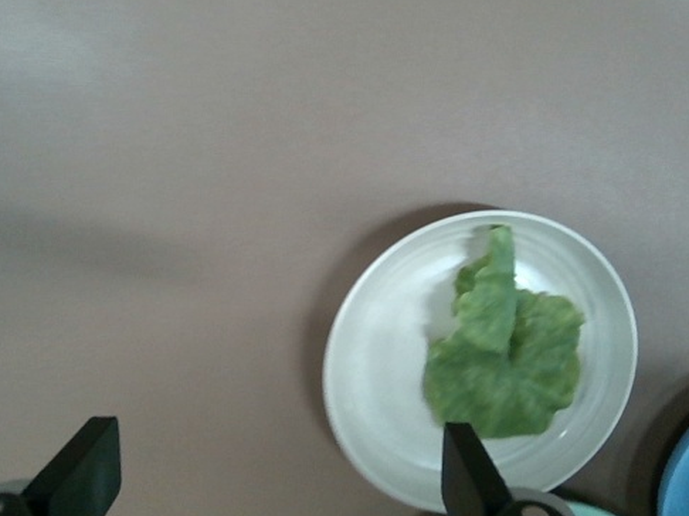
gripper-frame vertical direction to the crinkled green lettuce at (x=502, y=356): down
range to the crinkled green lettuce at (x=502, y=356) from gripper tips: 222 millimeters
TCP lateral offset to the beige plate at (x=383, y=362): 53 millimeters to the right
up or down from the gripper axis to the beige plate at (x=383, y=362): down
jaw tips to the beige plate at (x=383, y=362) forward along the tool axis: 185 millimeters
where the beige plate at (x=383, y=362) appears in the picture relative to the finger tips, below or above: above
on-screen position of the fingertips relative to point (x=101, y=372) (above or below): below
